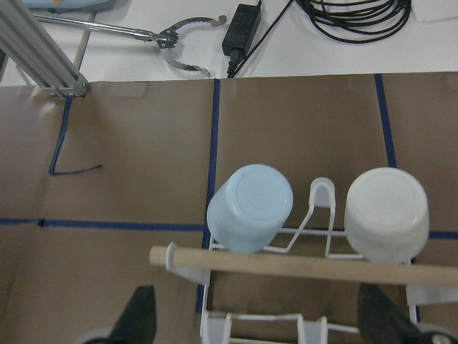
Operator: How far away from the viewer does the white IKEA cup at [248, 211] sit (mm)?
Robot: 267 millimeters
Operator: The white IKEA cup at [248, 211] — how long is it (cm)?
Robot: 8.4 centimeters
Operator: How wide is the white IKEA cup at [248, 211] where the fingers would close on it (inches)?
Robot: 2.3 inches
